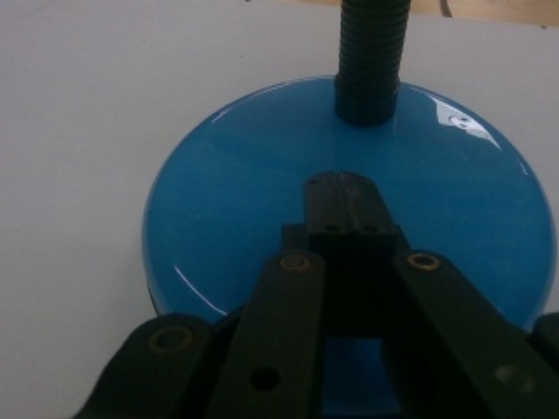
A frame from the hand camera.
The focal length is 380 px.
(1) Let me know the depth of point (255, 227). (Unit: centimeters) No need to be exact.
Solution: Somewhere near 12 centimeters.
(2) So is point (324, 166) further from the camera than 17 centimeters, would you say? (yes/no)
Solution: no
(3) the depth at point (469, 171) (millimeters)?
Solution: 125 millimeters from the camera.
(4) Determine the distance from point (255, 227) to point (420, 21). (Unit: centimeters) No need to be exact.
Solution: About 21 centimeters.
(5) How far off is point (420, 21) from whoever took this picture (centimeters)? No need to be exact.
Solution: It's about 25 centimeters away.
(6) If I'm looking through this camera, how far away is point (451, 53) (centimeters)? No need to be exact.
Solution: It's roughly 22 centimeters from the lens.
